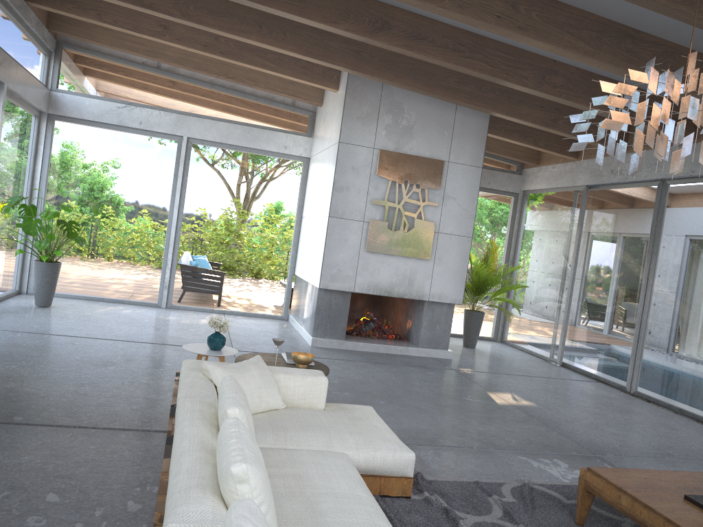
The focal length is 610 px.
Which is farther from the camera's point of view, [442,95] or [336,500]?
[442,95]

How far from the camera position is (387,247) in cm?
808

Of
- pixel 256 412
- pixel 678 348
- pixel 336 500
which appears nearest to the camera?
pixel 336 500

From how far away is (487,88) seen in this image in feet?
25.1

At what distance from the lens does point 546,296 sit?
976 cm

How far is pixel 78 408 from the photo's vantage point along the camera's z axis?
4319 millimetres

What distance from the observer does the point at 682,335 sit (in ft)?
23.3

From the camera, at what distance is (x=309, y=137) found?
985 cm

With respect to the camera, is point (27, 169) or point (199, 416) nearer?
point (199, 416)

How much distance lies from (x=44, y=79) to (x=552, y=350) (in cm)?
856

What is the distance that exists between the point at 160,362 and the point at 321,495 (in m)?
3.73

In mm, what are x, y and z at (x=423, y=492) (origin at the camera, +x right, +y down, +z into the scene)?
(425, 1355, 3603)

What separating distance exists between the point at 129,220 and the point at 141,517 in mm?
7110

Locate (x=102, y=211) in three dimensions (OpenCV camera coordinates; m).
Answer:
(-3.78, -0.79, 9.24)

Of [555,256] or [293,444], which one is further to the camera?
[555,256]

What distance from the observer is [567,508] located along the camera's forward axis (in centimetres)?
372

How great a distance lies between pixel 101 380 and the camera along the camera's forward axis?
5.09m

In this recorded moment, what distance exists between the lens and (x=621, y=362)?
26.3 ft

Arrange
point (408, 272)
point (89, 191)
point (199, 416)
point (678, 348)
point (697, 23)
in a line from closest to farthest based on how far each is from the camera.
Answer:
point (199, 416), point (697, 23), point (678, 348), point (408, 272), point (89, 191)

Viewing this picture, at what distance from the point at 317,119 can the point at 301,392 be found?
253 inches

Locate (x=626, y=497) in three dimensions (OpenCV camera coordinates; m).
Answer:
(1.41, 1.20, 3.13)

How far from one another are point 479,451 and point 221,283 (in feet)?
19.9

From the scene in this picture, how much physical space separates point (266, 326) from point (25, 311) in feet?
10.5
